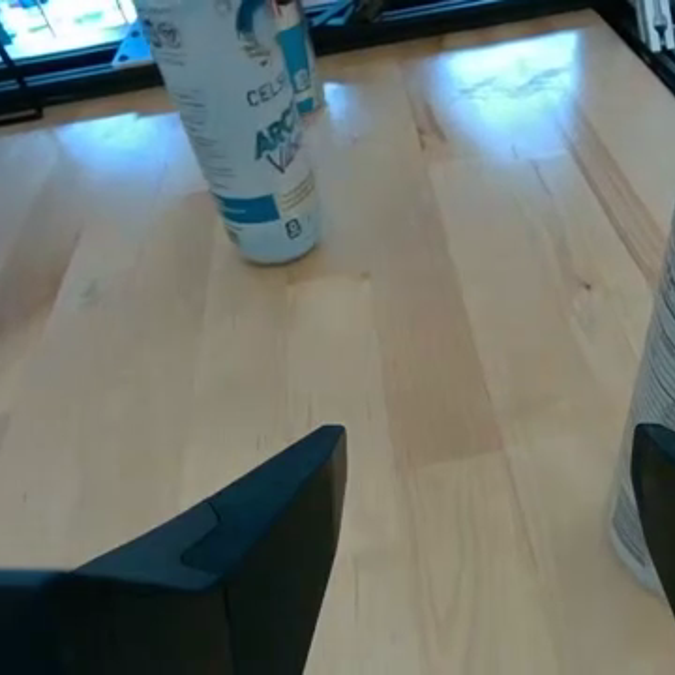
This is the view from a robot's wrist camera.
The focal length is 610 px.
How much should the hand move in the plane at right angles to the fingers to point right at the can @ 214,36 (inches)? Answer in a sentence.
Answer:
It needs 3.9 in left and 3.5 in up.
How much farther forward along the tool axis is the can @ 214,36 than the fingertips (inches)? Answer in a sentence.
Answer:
I'd say 7.2 in.
